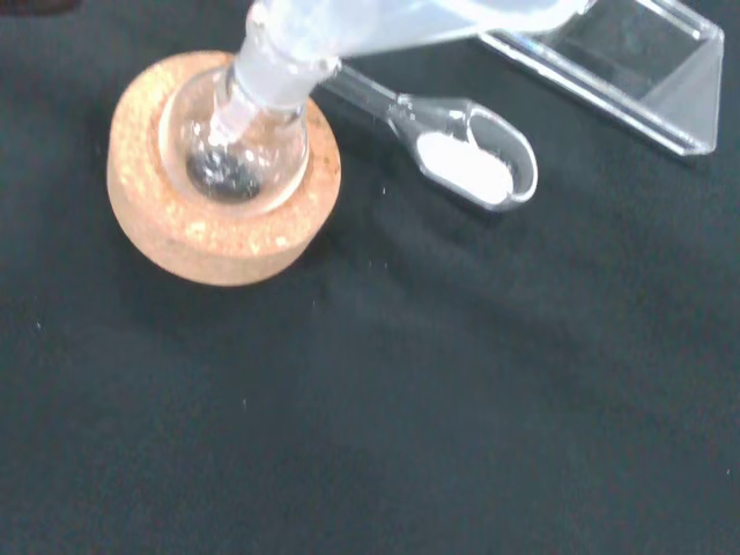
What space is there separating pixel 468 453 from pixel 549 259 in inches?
3.98

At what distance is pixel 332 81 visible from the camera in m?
0.30

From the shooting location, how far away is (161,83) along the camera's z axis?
0.795 ft

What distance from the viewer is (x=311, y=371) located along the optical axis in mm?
260

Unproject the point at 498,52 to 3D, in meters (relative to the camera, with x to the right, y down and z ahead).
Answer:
(0.063, -0.114, 0.356)

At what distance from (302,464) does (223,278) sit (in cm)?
7.1

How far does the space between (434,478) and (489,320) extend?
71 millimetres

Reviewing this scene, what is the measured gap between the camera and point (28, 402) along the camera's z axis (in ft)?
0.72

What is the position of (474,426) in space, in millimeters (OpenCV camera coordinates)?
(40, 58, 278)

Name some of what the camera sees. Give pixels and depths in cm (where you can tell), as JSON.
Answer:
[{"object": "scoop", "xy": [467, 155], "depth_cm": 31.2}, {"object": "cork ring", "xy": [220, 172]}, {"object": "rack", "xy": [624, 69], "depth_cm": 38.4}]

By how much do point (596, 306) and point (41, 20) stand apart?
25.8cm

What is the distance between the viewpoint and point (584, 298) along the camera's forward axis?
323 mm

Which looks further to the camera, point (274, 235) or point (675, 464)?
point (675, 464)

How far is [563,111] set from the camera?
360 mm

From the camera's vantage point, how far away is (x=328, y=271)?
277mm

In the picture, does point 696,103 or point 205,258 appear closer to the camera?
point 205,258

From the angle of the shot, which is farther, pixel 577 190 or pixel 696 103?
pixel 696 103

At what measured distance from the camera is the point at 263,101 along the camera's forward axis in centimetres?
20.7
